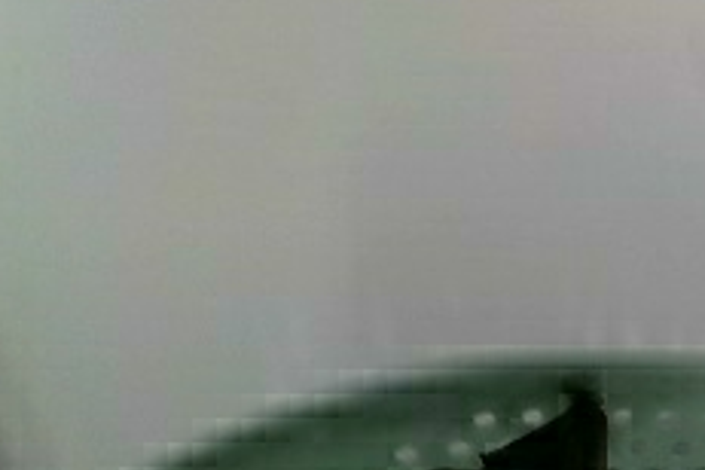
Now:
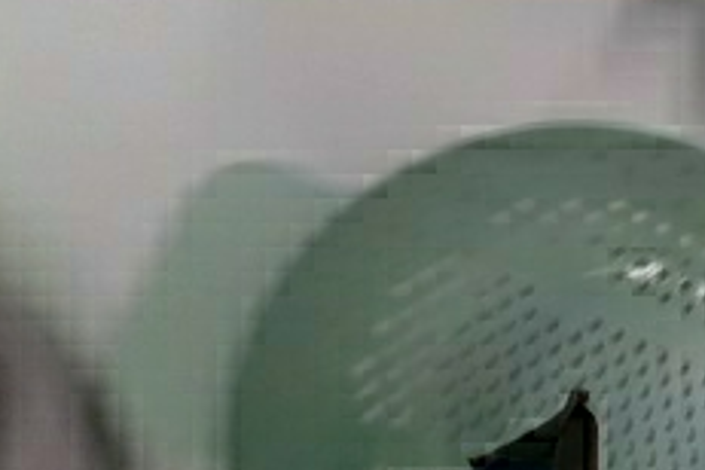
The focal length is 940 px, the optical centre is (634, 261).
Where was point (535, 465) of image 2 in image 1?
on the gripper
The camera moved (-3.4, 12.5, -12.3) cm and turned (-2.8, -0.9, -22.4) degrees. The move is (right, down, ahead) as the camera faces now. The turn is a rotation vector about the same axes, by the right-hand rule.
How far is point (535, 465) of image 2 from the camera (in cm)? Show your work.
Same point in image 1: it moves with the camera, so can't triangulate
Depth ≈ 12.7 cm
